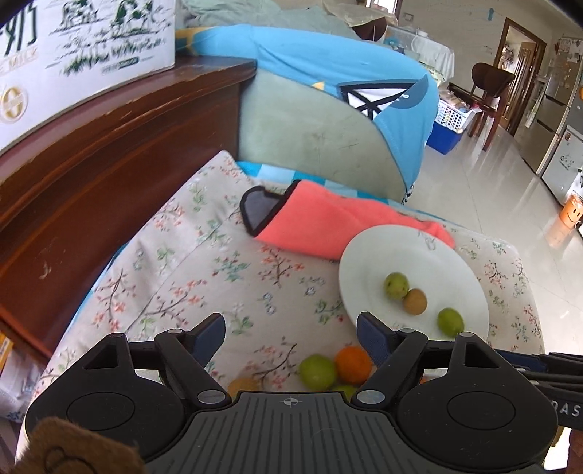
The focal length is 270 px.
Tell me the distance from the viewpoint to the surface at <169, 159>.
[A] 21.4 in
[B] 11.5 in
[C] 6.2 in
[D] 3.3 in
[B]
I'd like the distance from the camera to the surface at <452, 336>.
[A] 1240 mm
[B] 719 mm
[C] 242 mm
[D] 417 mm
[C]
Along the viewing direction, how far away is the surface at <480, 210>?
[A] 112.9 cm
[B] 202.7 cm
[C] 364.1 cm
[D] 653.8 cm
[A]
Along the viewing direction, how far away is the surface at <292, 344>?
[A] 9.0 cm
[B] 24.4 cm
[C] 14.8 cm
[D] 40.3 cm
[B]
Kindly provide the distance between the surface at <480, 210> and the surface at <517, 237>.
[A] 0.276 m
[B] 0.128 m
[A]
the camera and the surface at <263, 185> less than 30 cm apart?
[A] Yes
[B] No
[B]
